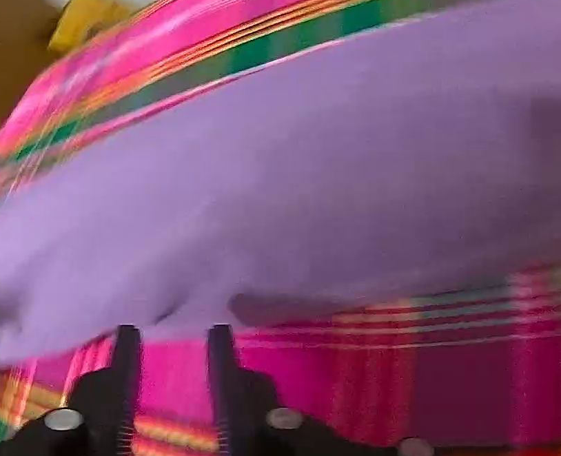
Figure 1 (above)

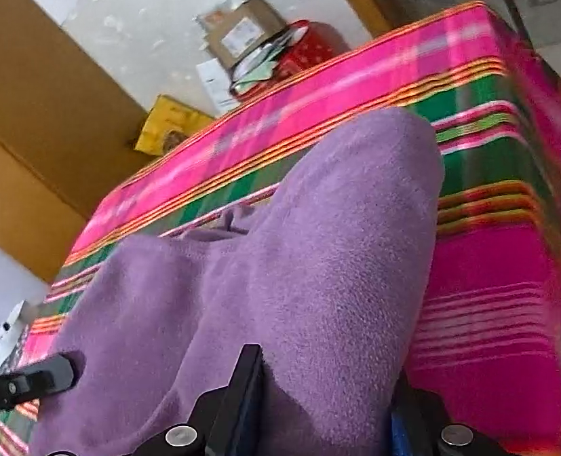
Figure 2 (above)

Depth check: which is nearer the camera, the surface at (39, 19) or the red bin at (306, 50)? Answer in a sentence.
The red bin at (306, 50) is closest.
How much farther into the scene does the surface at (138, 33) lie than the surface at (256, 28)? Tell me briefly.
22.3 cm farther.
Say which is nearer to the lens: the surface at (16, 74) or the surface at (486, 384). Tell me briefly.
The surface at (486, 384).
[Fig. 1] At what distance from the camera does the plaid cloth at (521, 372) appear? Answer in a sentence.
It's about 11.0 cm away.
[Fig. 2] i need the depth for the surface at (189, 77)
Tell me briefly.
Looks like 149.2 cm.
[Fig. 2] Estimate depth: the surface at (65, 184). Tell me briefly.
Around 130.5 cm.
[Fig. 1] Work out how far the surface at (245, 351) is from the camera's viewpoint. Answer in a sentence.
I'd estimate 15.9 cm.
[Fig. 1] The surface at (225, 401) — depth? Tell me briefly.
Around 9.0 cm.
